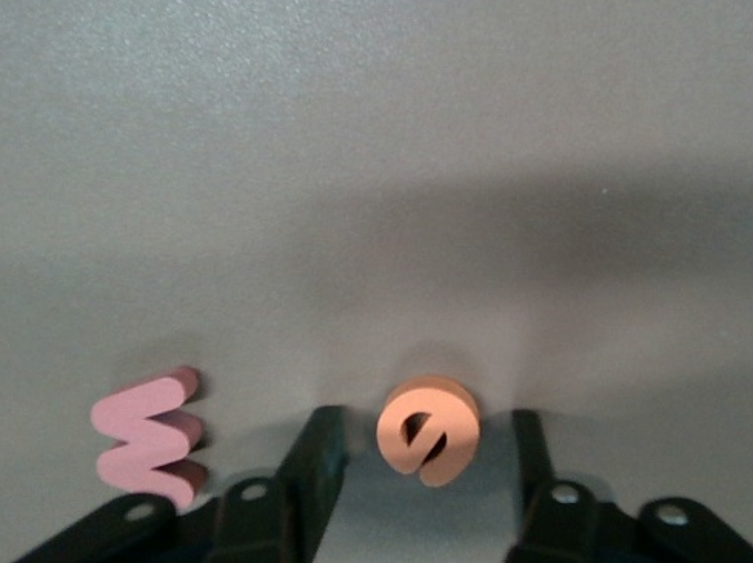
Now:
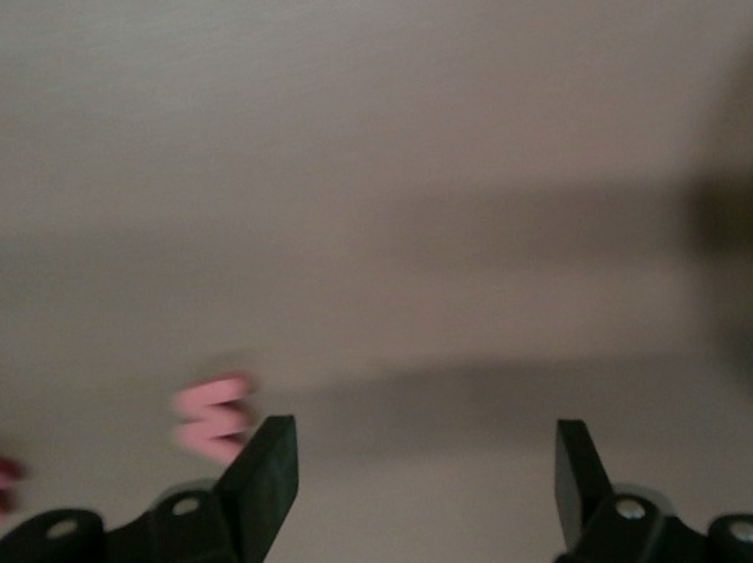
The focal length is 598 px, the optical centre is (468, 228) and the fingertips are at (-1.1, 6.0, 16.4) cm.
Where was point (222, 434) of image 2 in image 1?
[165, 458]
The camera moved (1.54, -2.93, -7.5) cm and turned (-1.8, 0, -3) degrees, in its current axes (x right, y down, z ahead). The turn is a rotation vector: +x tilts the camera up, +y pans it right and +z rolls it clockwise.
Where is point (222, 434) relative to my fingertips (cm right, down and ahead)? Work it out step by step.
Match in image 1: (165, 458)
Lens distortion: small
With the camera's turn undone = (165, 458) rotated by (1.8, 0, 3) degrees = (157, 421)
Disparity in x = 157 − 222 = -65 px
Pixels from centre = 157 − 468 = -311 px
Depth = (focal length × move right − pixels from centre × move ahead) / disparity = (598 × 1.54 − (-311) × (-7.5)) / (-65) = (920.92 − 2332.5) / (-65) = -1411.58 / (-65) = 21.7 cm
Right of the camera = (x − centre x) × depth / focal length = (222 − 468) × 21.7 / 598 = -8.9 cm
Down from the camera = (y − centre y) × depth / focal length = (434 − 228) × 21.7 / 598 = 7.5 cm
Offset = (right, down, depth) − fingertips = (-8.9, 7.5, 21.7) − (-1.1, 6.0, 16.4) = (-7.8, 1.5, 5.3) cm
If I closed now, would that point be between the fingertips? no
